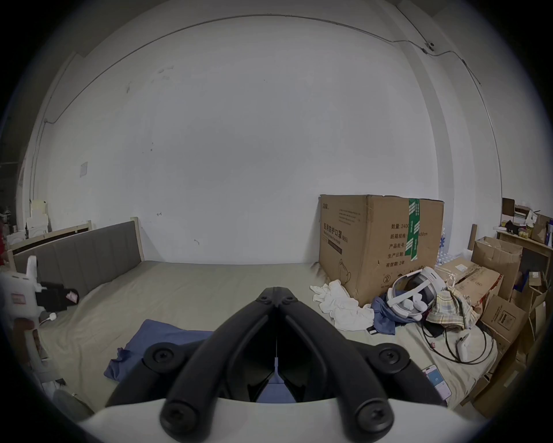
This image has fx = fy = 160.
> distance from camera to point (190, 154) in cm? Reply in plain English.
The depth is 105.1 cm.
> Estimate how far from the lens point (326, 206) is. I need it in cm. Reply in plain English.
Around 101.0 cm.
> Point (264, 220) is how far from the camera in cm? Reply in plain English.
I'd say 115.0 cm.
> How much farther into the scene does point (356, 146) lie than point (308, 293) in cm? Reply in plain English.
Point (356, 146) is 32.5 cm farther back.
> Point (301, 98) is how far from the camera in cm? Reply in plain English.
Depth: 101.7 cm.
